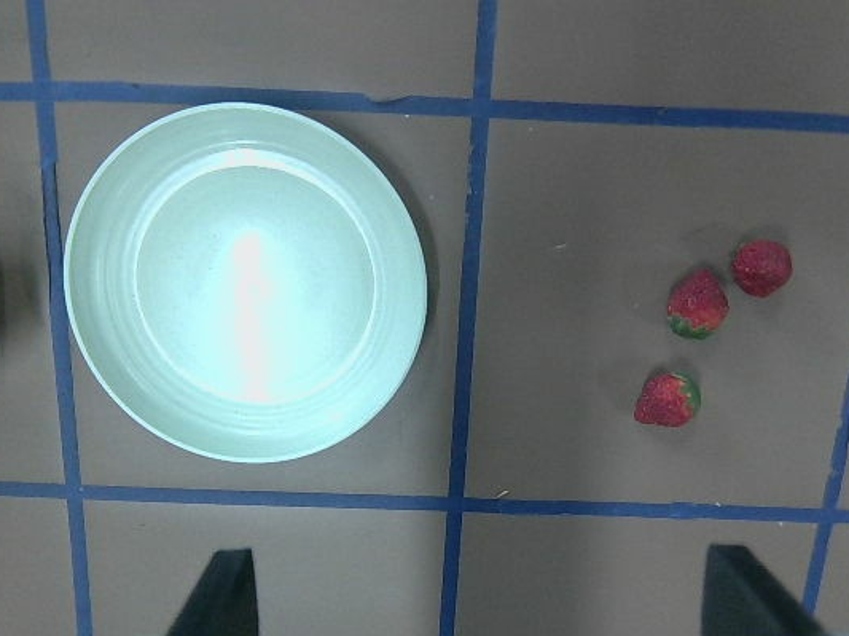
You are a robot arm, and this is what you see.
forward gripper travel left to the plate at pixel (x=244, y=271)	27.5 cm
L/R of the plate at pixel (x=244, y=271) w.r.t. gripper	Left
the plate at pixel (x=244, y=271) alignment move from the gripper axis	12.0 cm left, 4.4 cm up
